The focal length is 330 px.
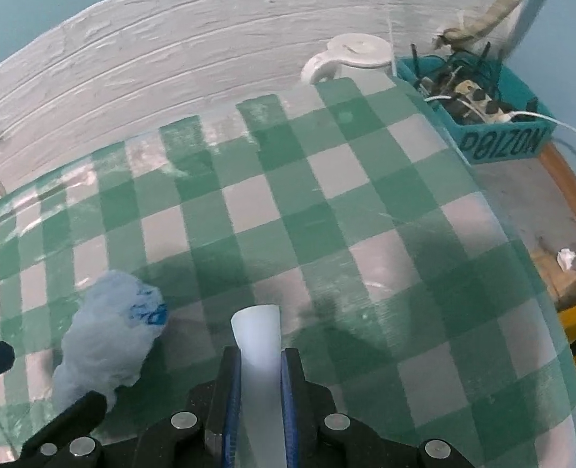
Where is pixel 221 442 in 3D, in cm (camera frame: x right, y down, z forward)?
(-1.5, 4.7, 6.4)

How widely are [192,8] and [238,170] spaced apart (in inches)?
19.18

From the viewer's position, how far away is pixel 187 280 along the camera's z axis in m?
0.190

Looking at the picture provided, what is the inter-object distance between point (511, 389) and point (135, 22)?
2.309 ft

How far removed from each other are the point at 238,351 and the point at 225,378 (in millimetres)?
19

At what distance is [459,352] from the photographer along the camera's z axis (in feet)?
0.467

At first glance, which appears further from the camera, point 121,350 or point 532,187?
point 532,187

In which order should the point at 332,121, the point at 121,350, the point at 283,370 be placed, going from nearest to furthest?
the point at 283,370 < the point at 121,350 < the point at 332,121

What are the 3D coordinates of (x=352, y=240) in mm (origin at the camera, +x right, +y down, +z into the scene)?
(36, 3, 185)

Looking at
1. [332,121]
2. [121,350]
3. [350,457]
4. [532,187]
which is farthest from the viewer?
[532,187]

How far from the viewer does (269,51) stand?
61.5cm

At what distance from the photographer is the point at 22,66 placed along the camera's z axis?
1.423 ft

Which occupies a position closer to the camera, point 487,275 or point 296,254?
point 487,275

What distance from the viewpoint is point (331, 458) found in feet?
0.206

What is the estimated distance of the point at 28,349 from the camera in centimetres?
17.3

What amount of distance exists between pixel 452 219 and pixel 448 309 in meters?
0.051

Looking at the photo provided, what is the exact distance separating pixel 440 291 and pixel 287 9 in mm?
610

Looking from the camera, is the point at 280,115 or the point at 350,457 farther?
the point at 280,115

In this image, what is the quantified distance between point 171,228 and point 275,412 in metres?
0.142

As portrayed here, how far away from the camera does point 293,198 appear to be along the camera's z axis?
8.05 inches

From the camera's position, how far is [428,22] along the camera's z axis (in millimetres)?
602

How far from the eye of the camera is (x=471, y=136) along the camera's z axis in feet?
1.942

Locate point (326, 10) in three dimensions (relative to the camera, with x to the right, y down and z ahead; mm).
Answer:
(85, -454, 557)
